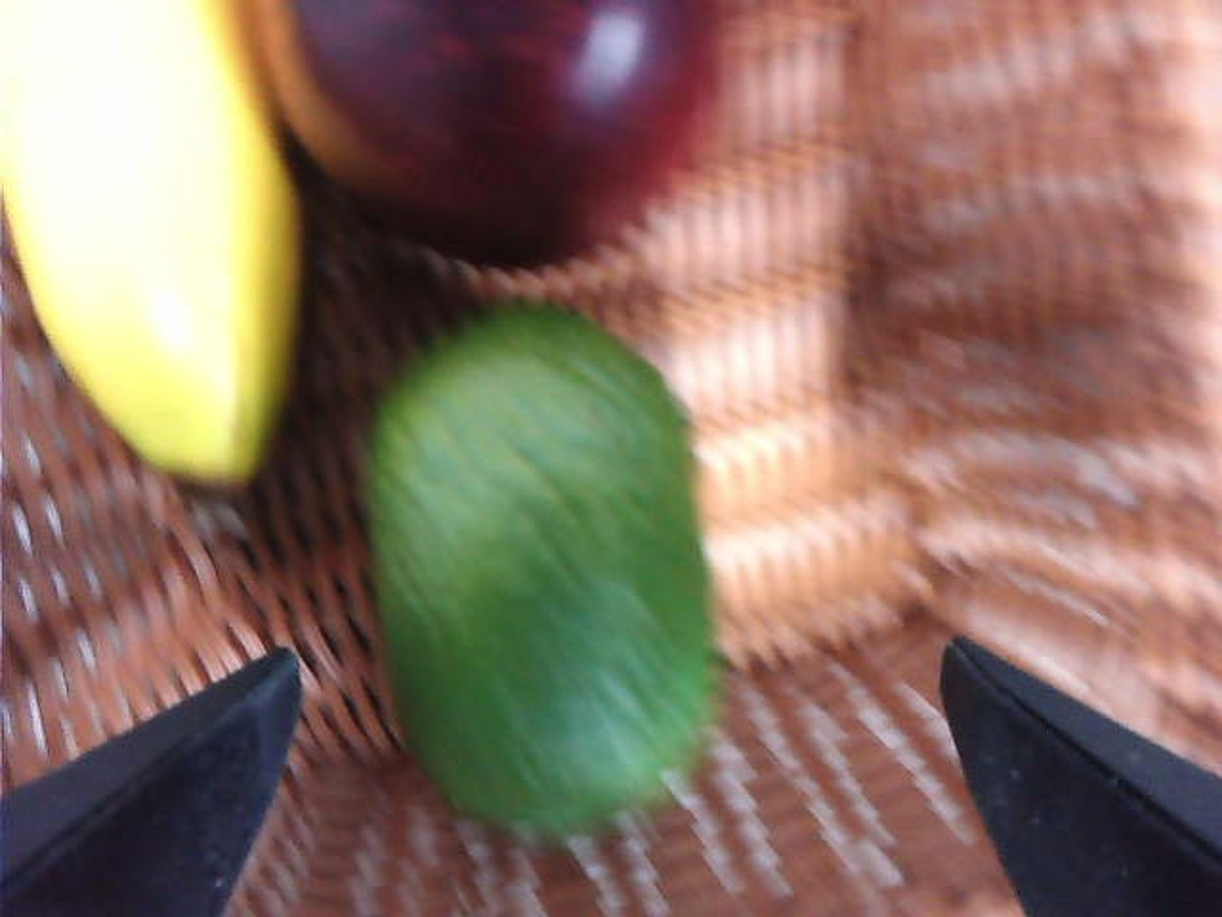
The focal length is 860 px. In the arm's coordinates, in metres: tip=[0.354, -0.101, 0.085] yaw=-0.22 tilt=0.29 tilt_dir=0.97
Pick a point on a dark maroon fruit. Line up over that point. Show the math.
Dark maroon fruit: at (499, 98)
Where the gripper would land: (632, 668)
Error right in the picture ≈ -0.017 m
Error up in the picture ≈ 0.075 m
Picture right, in the arm's axes = (cos(yaw), sin(yaw)) = (cos(-0.22), sin(-0.22)) = (0.976, -0.218)
Picture up, in the arm's axes = (-sin(yaw), cos(yaw)) = (0.218, 0.976)
Move = error right * picture right + error up * picture up = -0.017 * (0.976, -0.218) + 0.075 * (0.218, 0.976) = (0.000, 0.077) m
Target = tip + move = (0.354, -0.101) + (0.000, 0.077) = (0.354, -0.024) m
Distance to move = sqrt(0.000^2 + 0.077^2) = 0.077 m
Lined up to begin with (within 0.02 m)? 0.077 >= 0.02, so no
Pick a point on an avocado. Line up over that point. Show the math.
Avocado: at (539, 575)
Where the gripper would land: (632, 668)
Error right in the picture ≈ -0.013 m
Error up in the picture ≈ 0.014 m
Picture right, in the arm's axes = (cos(yaw), sin(yaw)) = (cos(-0.22), sin(-0.22)) = (0.976, -0.218)
Picture up, in the arm's axes = (-sin(yaw), cos(yaw)) = (0.218, 0.976)
Move = error right * picture right + error up * picture up = -0.013 * (0.976, -0.218) + 0.014 * (0.218, 0.976) = (-0.010, 0.016) m
Target = tip + move = (0.354, -0.101) + (-0.010, 0.016) = (0.344, -0.085) m
Distance to move = sqrt((-0.010)^2 + 0.016^2) = 0.019 m
Lined up to begin with (within 0.02 m)? 0.019 < 0.02, so yes
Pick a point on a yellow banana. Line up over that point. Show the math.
Yellow banana: at (155, 251)
Where the gripper would land: (632, 668)
Error right in the picture ≈ -0.065 m
Error up in the picture ≈ 0.059 m
Picture right, in the arm's axes = (cos(yaw), sin(yaw)) = (cos(-0.22), sin(-0.22)) = (0.976, -0.218)
Picture up, in the arm's axes = (-sin(yaw), cos(yaw)) = (0.218, 0.976)
Move = error right * picture right + error up * picture up = -0.065 * (0.976, -0.218) + 0.059 * (0.218, 0.976) = (-0.051, 0.072) m
Target = tip + move = (0.354, -0.101) + (-0.051, 0.072) = (0.303, -0.029) m
Distance to move = sqrt((-0.051)^2 + 0.072^2) = 0.088 m
Lined up to begin with (within 0.02 m)? 0.088 >= 0.02, so no
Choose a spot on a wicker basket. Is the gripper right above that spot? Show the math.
Wicker basket: at (860, 383)
Where the gripper would land: (632, 668)
Error right in the picture ≈ 0.056 m
Error up in the picture ≈ 0.040 m
Picture right, in the arm's axes = (cos(yaw), sin(yaw)) = (cos(-0.22), sin(-0.22)) = (0.976, -0.218)
Picture up, in the arm's axes = (-sin(yaw), cos(yaw)) = (0.218, 0.976)
Move = error right * picture right + error up * picture up = 0.056 * (0.976, -0.218) + 0.040 * (0.218, 0.976) = (0.063, 0.027) m
Target = tip + move = (0.354, -0.101) + (0.063, 0.027) = (0.417, -0.074) m
Distance to move = sqrt(0.063^2 + 0.027^2) = 0.069 m
Lined up (within 0.02 m)? 0.069 >= 0.02, so no
